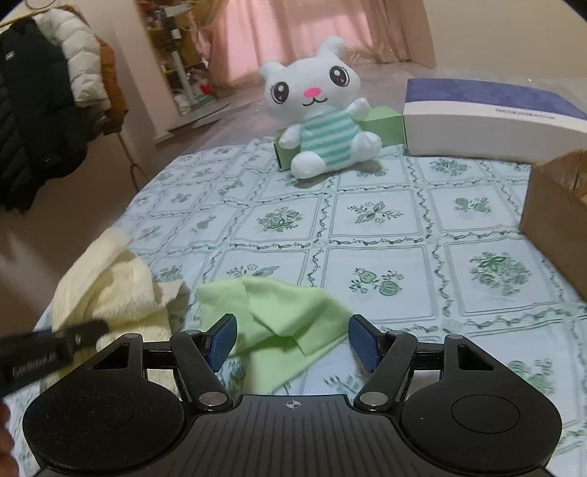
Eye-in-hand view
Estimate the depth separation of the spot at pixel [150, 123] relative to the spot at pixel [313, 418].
Looks like 1217 millimeters.

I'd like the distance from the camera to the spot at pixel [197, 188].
420 millimeters from the camera.

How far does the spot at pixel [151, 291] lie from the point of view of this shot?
The spot at pixel [151, 291] sits about 177 millimeters away.

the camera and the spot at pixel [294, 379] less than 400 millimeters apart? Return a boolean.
true

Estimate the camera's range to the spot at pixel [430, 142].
Looks like 296 millimeters.

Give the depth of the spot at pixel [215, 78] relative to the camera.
I'd estimate 1675 millimeters.

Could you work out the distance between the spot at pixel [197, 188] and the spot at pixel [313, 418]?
About 427 millimeters apart.

